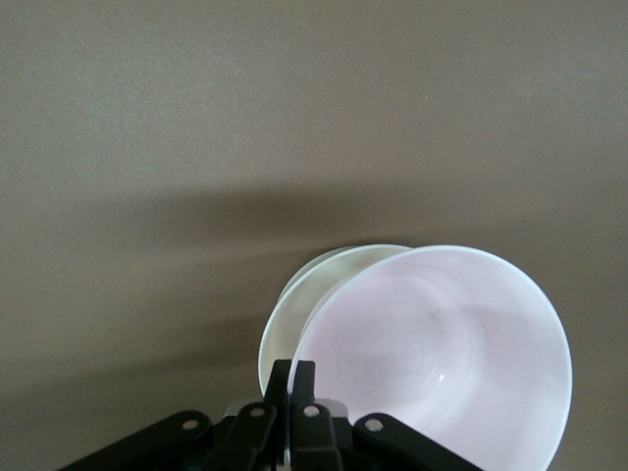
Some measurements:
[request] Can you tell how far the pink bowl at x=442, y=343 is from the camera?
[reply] 19.8 cm
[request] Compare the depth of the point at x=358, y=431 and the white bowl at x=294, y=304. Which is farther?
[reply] the white bowl at x=294, y=304
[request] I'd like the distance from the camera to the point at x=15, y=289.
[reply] 19.6 cm
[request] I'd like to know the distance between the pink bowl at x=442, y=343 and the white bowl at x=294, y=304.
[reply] 8.2 cm
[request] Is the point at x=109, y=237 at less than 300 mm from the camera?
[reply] yes
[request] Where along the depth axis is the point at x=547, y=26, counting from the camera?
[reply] 22.8 cm
